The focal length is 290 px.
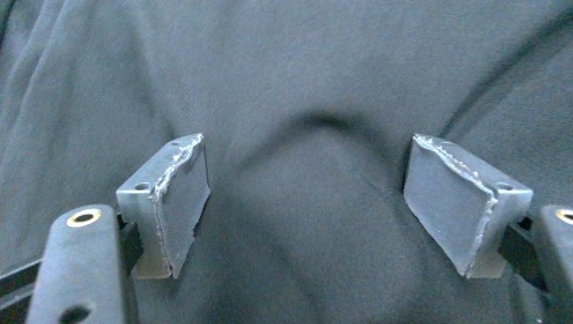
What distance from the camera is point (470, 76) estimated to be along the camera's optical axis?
5.23 inches

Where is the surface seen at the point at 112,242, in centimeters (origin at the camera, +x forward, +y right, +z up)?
(6.4, -3.8, -1.8)

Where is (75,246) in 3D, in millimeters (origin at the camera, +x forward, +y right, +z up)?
(62, -45, -18)

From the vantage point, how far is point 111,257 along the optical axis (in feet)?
0.196

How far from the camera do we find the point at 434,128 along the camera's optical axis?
0.431 ft

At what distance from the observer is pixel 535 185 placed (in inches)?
4.31

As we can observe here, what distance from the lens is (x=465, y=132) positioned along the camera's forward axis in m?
0.129

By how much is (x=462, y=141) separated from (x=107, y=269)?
0.443ft

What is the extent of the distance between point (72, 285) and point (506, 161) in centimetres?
14.4

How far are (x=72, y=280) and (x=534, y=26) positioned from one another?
182 millimetres

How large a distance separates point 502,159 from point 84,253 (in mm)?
143

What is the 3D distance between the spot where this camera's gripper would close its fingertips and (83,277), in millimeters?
77

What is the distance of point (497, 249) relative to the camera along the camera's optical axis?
0.079 meters

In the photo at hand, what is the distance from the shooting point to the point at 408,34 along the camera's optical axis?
153 millimetres

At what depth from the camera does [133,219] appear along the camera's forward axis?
0.253ft

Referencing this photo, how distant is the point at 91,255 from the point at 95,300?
13mm

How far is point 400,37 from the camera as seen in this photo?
15.3cm

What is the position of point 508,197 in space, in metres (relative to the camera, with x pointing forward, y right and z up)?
(0.073, 0.056, -0.009)
